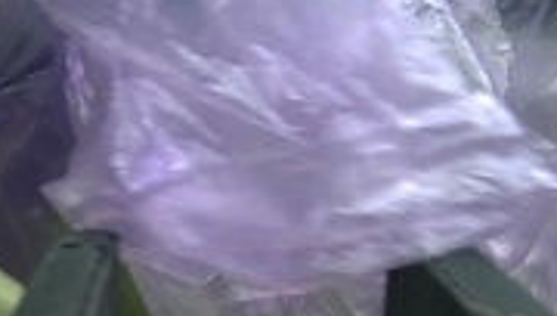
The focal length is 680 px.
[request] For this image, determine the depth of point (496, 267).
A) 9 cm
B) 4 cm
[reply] A)
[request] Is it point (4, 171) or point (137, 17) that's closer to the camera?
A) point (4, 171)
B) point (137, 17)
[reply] B)
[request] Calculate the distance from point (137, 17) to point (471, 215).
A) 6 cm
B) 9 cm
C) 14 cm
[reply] A)
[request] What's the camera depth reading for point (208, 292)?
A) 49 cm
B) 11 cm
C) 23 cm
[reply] B)
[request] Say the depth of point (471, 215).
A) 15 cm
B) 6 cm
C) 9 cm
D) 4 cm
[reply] C)
